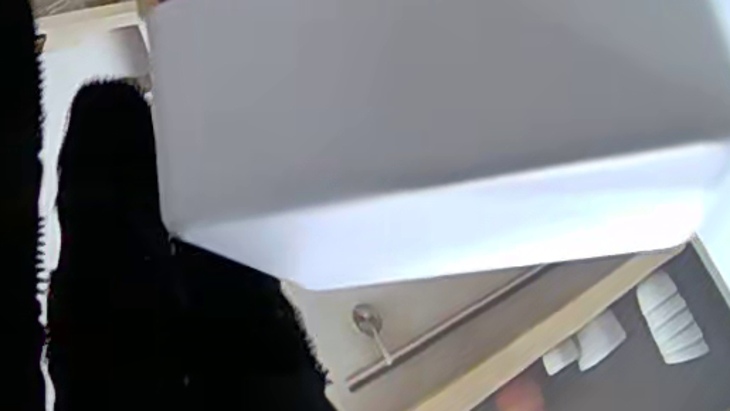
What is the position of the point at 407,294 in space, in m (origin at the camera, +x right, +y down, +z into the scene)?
(0.035, 0.083, 0.803)

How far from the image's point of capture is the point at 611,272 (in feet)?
3.320

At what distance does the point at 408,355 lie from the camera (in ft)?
2.557

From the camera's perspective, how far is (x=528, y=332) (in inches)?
35.06

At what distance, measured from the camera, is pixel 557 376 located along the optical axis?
894 mm

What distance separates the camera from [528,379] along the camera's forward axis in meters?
0.866

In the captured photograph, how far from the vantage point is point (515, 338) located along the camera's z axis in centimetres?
87.5

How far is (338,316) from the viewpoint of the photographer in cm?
74.2

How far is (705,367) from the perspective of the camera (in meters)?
1.054

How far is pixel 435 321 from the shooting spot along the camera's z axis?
0.815 meters
